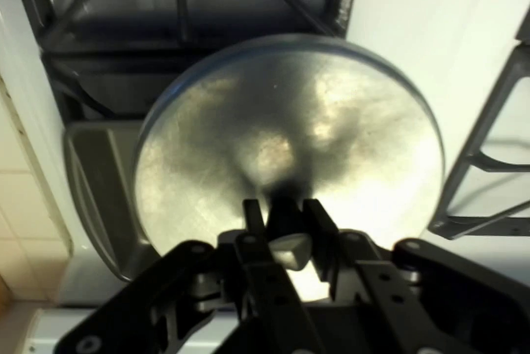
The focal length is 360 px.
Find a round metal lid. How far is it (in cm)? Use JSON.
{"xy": [293, 117], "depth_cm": 14.6}
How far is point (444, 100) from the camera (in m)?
0.341
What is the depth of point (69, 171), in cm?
37.0
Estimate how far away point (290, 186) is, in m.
0.162
